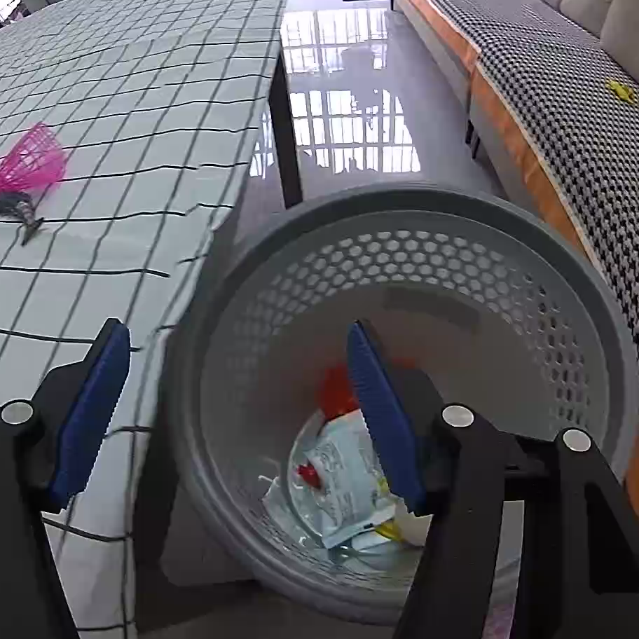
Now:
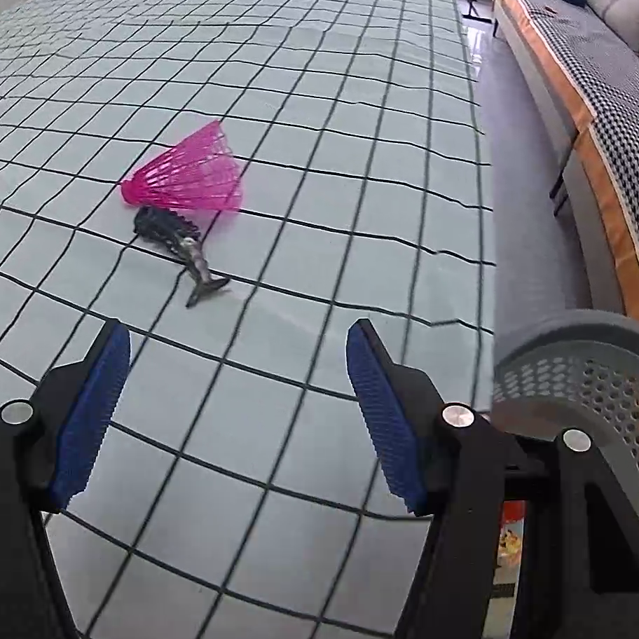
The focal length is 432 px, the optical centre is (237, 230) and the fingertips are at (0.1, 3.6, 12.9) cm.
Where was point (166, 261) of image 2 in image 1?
[12, 223]
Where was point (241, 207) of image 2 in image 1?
[64, 177]
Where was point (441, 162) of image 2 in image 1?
[220, 107]
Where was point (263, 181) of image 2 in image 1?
[81, 158]
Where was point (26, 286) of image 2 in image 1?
out of view
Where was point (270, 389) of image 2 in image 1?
[67, 279]
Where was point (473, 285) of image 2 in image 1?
[223, 180]
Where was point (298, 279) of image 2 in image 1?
[93, 210]
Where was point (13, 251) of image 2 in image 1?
out of view
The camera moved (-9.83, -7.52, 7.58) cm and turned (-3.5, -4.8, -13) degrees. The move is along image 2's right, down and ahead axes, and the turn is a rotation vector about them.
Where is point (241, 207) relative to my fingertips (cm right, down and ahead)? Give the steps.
Same point in image 1: (64, 177)
Lens distortion: too large to triangulate
Depth ≈ 25.5 cm
Right of the camera = (x - centre x) · depth / focal length = (241 - 237) · 25.5 / 432 = 0.2 cm
Down from the camera = (y - centre y) · depth / focal length = (207 - 230) · 25.5 / 432 = -1.4 cm
From the fingertips = (right, down, depth) - fingertips = (0.2, -1.4, 25.5) - (0.1, 3.6, 12.9) = (0.1, -5.0, 12.6) cm
Between the fingers? no
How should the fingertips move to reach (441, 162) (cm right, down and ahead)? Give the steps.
Same point in image 1: (220, 107)
Lens distortion: too large to triangulate
Depth ≈ 26.8 cm
Right of the camera ≈ 13.9 cm
Down from the camera ≈ -4.6 cm
From the fingertips = (right, down, depth) - fingertips = (13.9, -4.6, 26.8) - (0.1, 3.6, 12.9) = (13.8, -8.2, 13.9) cm
Between the fingers? no
